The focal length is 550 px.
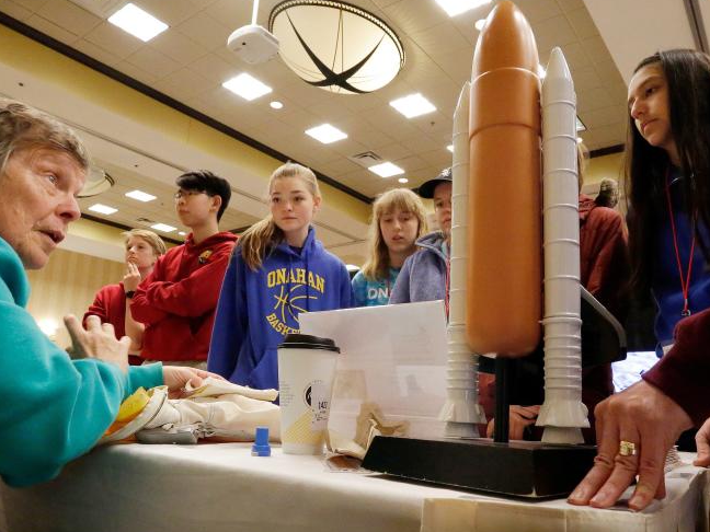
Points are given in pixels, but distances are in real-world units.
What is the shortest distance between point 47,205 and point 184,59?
5.44 meters

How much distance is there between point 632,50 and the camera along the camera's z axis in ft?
15.4

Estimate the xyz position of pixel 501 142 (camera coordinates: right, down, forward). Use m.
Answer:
(0.17, -0.14, 0.63)

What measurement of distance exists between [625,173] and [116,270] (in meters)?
13.0

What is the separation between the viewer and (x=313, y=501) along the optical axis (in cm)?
53

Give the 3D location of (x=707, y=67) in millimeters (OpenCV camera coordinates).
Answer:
(890, -505, 1416)

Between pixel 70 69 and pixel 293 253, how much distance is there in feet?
16.1

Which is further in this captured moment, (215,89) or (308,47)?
(215,89)

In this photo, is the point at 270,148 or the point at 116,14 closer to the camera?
the point at 116,14

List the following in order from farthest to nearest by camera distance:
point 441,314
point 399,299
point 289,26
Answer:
point 289,26
point 399,299
point 441,314

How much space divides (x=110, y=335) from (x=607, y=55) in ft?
19.4

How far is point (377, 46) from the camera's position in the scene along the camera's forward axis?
4723 millimetres

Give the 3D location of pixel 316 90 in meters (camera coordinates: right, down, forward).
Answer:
(-0.46, -2.04, 6.26)

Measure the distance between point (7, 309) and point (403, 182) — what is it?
27.7 feet

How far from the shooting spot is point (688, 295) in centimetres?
131

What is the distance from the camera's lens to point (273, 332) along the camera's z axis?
2070 millimetres

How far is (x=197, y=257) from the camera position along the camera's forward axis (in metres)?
2.73

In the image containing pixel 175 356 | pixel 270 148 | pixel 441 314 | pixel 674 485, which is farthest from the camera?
pixel 270 148

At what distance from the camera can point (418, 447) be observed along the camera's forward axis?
60 cm

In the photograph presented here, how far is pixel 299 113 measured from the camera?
22.3 feet

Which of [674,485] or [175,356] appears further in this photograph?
[175,356]

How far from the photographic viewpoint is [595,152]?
774 centimetres

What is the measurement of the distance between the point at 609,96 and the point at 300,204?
17.6ft
